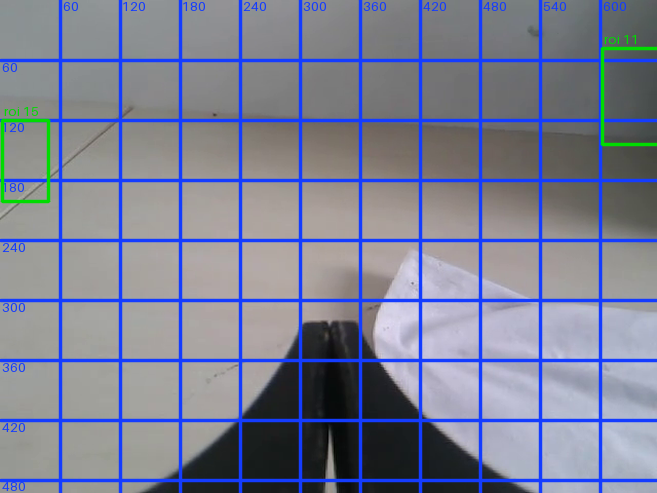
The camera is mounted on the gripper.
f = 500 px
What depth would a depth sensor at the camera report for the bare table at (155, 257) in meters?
about 0.430 m
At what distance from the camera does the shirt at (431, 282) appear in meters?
about 0.404 m
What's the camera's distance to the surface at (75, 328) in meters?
about 0.362 m
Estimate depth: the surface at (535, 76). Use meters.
about 0.610 m
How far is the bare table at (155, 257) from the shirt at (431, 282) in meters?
about 0.232 m
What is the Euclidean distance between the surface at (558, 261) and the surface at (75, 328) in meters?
about 0.382 m
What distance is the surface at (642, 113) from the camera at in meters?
about 0.616 m
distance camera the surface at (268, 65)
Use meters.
about 0.648 m
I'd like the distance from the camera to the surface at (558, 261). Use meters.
about 0.429 m
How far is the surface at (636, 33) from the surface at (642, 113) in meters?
about 0.099 m
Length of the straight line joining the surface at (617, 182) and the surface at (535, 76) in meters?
about 0.160 m
